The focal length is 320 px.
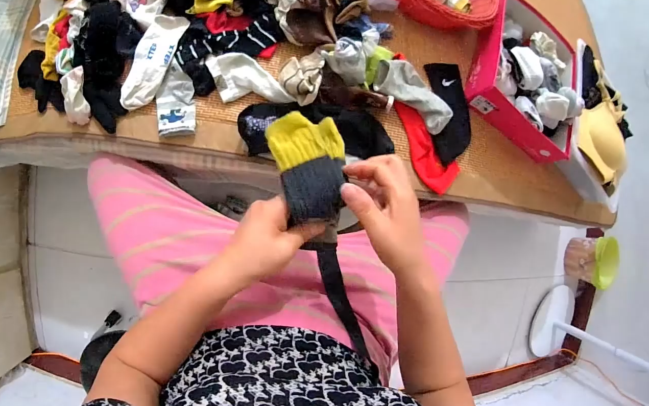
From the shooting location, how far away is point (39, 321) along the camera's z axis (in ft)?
2.547

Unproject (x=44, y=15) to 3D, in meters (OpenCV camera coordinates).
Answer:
(-0.560, -0.409, 0.368)

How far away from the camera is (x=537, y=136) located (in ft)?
1.719

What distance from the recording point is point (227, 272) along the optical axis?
297mm

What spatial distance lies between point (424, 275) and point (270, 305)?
0.191 meters

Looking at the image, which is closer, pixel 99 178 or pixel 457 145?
pixel 99 178

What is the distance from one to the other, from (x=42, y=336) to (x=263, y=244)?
4.060ft

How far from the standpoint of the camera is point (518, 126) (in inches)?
20.94

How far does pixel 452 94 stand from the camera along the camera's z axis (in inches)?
21.71

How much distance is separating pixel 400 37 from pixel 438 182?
0.940ft

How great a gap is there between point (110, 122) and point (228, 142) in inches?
8.26

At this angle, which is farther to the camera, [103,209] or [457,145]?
[457,145]

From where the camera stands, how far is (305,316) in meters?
0.370

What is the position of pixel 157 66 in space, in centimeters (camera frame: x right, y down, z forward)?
(-26.2, -22.5, 42.2)

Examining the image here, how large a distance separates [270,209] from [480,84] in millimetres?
467

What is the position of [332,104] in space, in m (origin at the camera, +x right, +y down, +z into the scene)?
(0.015, -0.162, 0.504)

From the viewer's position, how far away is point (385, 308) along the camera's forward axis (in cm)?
46.2

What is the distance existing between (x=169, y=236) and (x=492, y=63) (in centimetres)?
64.0

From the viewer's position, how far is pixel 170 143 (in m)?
0.458

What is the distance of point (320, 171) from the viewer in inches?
12.51
